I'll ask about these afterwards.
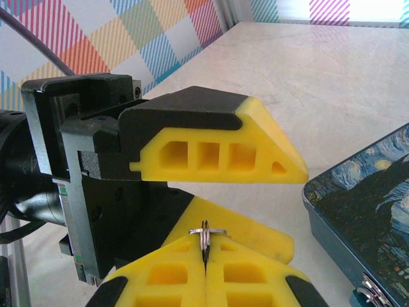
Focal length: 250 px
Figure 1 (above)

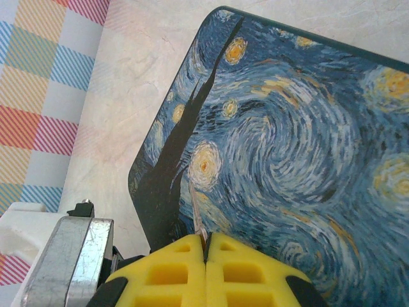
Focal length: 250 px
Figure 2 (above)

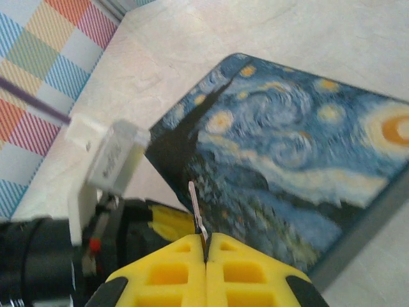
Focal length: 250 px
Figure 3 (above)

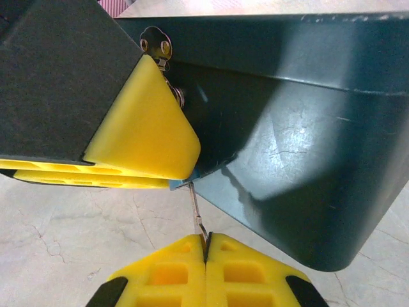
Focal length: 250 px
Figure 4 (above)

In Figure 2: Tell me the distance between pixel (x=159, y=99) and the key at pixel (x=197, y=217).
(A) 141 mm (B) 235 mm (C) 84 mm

(B)

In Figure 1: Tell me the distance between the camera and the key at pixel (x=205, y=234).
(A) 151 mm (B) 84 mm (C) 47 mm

(B)

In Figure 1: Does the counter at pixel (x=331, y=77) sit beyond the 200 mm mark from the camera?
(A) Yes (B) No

(A)

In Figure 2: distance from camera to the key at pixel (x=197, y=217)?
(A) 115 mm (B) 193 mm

(A)

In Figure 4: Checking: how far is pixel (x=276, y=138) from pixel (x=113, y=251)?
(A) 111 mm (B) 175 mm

(B)

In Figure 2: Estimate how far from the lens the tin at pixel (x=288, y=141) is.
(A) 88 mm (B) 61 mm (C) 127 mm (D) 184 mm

(A)

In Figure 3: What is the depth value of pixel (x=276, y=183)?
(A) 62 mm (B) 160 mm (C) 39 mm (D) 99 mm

(B)

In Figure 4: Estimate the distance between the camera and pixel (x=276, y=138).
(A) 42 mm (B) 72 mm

(B)

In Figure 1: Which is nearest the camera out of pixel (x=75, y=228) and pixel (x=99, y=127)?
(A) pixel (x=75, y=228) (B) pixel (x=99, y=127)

(B)

